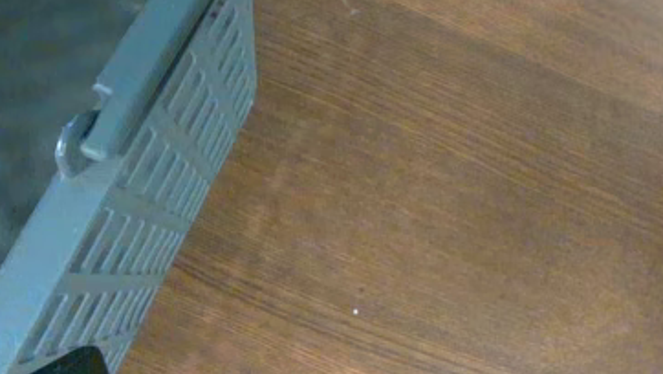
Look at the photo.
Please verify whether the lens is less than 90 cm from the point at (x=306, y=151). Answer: Yes
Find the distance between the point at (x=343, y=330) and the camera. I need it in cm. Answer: 44.8 cm
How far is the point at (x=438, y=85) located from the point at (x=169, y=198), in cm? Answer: 23.8 cm
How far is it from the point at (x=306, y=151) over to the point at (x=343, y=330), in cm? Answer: 14.0 cm
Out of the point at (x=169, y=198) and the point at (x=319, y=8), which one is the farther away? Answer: The point at (x=319, y=8)
